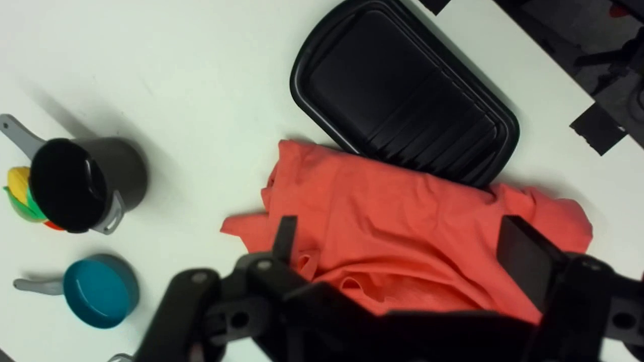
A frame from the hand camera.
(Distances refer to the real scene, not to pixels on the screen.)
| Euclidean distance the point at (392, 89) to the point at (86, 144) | 37.9 centimeters |
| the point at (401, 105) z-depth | 43.3 centimeters |
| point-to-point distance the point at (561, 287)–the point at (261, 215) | 42.9 centimeters |
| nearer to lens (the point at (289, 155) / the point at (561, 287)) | the point at (561, 287) |
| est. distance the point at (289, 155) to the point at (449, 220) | 20.2 centimeters |
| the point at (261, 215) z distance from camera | 50.0 centimeters |
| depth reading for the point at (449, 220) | 42.1 centimeters |
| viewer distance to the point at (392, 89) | 43.1 centimeters |
